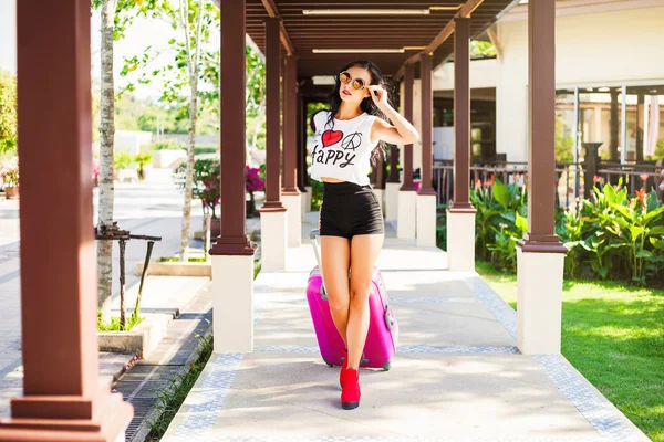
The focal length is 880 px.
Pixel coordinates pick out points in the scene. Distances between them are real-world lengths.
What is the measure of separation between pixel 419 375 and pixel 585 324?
2611 millimetres

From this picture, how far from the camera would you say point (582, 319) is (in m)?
7.53

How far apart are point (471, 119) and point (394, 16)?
44.1 feet

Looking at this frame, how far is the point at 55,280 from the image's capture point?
262cm

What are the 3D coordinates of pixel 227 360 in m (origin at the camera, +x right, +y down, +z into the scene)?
(-0.68, 0.91, 5.73)

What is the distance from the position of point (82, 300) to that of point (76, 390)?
0.89ft

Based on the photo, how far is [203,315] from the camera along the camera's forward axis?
803 centimetres

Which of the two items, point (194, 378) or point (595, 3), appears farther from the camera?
point (595, 3)

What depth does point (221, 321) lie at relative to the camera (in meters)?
5.95

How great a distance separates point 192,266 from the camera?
10.3 metres

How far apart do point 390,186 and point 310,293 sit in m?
11.6

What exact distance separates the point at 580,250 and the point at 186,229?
4583 mm

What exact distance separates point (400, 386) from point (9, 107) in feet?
45.9

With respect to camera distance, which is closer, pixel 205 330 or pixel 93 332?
pixel 93 332

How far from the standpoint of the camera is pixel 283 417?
4469mm

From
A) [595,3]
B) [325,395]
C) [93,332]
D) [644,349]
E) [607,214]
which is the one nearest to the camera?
[93,332]

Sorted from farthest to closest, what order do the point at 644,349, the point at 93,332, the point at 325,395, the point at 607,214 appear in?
the point at 607,214 → the point at 644,349 → the point at 325,395 → the point at 93,332

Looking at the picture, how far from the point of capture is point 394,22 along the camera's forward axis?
10.4m

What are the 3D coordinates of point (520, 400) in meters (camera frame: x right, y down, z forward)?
(1.03, 0.98, 4.78)

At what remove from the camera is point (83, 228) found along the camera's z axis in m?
2.66

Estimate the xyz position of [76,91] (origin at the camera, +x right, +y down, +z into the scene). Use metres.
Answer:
(-0.76, -0.39, 2.61)

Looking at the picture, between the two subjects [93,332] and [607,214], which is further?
[607,214]

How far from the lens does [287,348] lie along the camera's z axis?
6.07 metres
